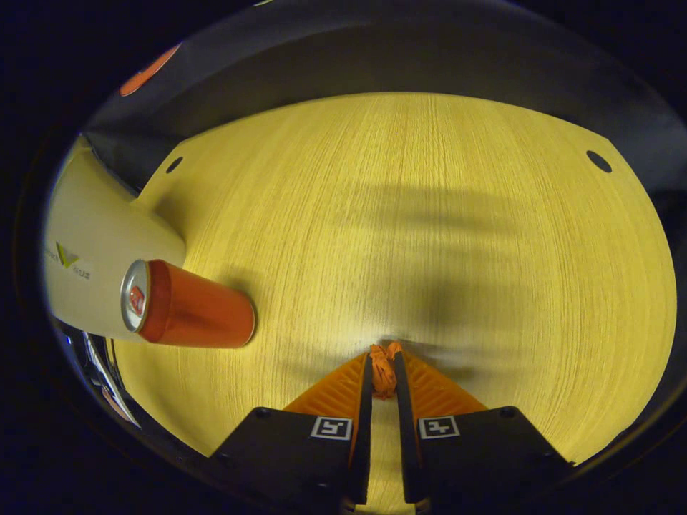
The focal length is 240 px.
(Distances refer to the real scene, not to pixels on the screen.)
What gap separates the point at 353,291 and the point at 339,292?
1.2 cm

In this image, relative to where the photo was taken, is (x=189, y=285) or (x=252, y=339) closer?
(x=189, y=285)

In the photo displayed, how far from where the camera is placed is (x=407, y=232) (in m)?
0.193

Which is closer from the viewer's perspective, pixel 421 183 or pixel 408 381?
pixel 408 381

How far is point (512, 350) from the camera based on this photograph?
132 millimetres

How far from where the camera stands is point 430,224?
0.626 ft

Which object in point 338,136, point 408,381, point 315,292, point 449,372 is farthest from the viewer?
point 338,136

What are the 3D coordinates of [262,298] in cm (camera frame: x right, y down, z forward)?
(-7.8, 4.3, 20.8)

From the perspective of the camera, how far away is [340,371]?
0.387 ft

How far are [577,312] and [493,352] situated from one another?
0.099 metres

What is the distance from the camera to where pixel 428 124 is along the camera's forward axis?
0.794 feet

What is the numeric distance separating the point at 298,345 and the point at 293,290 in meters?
0.056

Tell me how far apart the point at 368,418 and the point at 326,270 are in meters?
0.144

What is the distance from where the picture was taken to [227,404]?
178 mm

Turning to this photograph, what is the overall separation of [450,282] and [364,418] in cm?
13.4

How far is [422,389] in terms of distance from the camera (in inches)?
3.59

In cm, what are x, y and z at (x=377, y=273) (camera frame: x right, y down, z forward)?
(2.8, 1.5, 18.7)

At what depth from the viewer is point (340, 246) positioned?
0.674ft

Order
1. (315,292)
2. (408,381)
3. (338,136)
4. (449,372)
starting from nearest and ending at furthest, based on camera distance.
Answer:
(408,381)
(449,372)
(315,292)
(338,136)

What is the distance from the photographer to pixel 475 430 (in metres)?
0.048

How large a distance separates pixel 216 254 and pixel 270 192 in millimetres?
105

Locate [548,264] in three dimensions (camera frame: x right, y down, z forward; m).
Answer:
(0.181, 0.005, 0.147)

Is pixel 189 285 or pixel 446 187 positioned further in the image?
pixel 446 187
